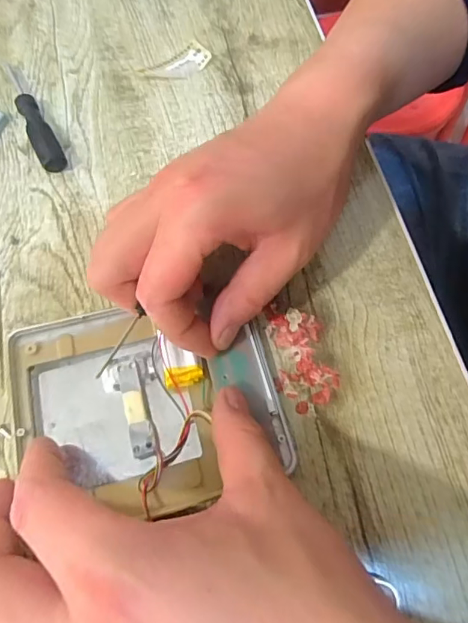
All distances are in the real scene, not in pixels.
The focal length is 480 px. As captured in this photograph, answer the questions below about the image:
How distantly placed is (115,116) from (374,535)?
292mm

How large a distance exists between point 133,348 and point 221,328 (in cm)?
5.6

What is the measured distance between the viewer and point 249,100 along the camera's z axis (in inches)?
12.68

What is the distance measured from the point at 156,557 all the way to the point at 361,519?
117 millimetres

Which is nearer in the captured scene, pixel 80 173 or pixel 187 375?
pixel 187 375

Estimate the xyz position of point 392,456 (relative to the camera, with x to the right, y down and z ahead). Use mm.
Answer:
(81, 69, 243)

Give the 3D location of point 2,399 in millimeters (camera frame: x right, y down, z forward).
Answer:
(-116, 41, 257)

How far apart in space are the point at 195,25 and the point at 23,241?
8.27 inches

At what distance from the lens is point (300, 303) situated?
0.271m

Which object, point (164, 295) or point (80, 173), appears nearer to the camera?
point (164, 295)

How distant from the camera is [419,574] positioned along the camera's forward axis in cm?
22.7

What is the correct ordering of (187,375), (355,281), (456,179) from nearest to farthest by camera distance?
(187,375) < (355,281) < (456,179)

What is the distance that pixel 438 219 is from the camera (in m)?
0.412

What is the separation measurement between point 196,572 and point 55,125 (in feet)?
0.934

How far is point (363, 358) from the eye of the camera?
0.850 ft

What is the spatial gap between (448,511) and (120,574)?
0.160 m

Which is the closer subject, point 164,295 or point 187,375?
point 164,295

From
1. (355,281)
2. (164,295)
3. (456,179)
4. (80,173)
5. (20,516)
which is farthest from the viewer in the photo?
(456,179)

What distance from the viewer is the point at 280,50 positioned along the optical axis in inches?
13.33

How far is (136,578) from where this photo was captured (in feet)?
0.499

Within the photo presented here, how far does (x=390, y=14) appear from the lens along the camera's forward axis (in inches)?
9.60

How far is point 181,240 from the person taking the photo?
0.198 meters

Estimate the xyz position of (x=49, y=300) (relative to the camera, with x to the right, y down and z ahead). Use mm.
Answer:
(-101, -10, 275)
